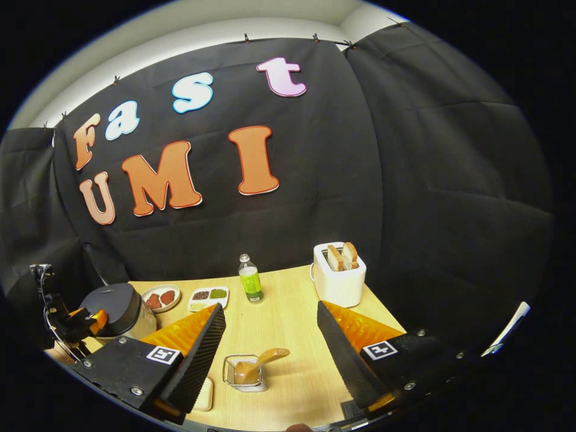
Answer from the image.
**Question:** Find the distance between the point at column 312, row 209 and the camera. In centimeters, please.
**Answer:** 83.7cm

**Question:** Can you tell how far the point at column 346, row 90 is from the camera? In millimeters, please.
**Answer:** 691mm

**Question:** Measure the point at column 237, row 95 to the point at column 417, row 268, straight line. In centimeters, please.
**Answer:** 114.9cm

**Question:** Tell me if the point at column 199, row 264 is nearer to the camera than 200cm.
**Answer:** yes

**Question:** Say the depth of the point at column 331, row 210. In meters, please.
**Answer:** 0.846m

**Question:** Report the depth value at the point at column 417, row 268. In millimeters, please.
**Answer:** 683mm

